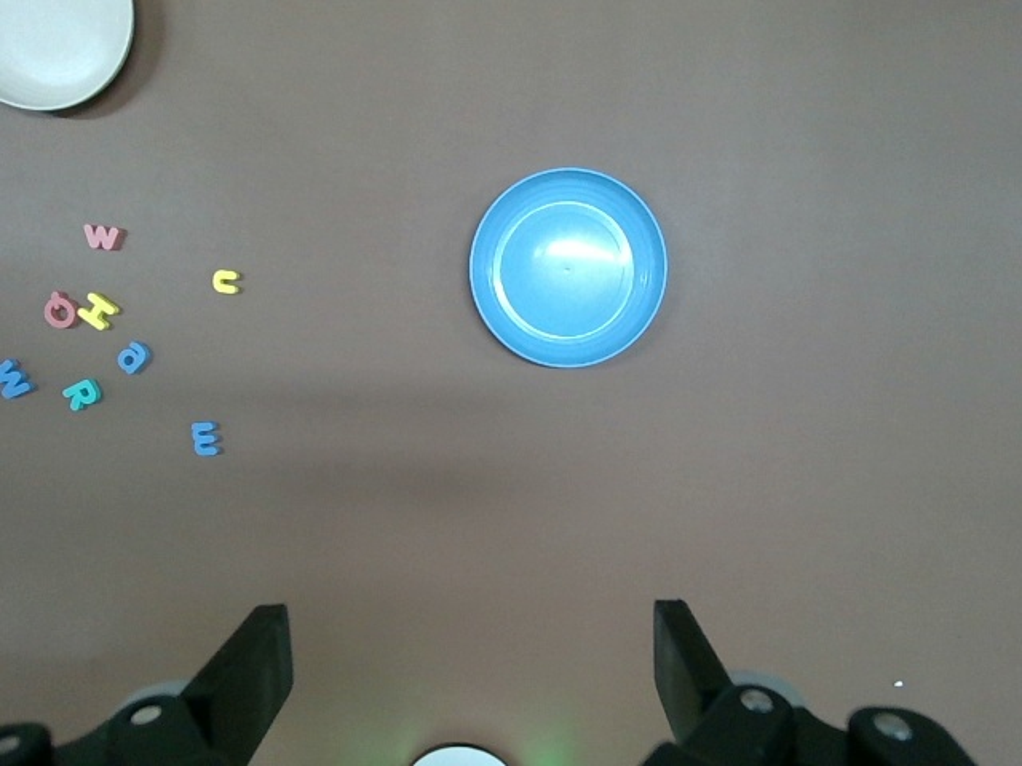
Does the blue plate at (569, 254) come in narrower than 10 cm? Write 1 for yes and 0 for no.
0

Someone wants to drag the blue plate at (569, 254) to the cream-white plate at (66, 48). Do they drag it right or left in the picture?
Left.

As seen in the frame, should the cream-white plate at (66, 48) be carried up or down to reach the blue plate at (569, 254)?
Down.

